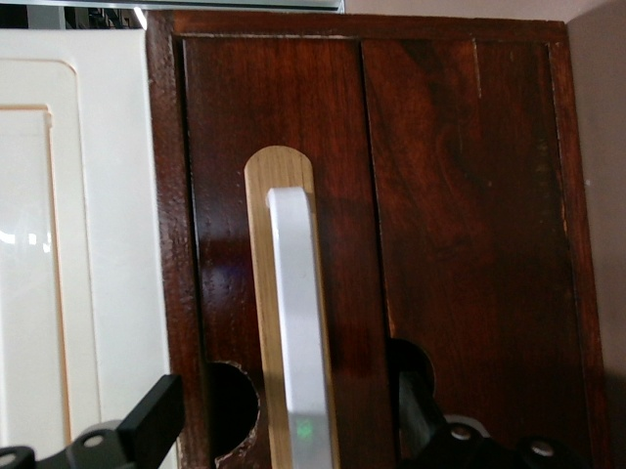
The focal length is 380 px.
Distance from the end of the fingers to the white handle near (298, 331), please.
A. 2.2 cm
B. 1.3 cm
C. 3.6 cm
C
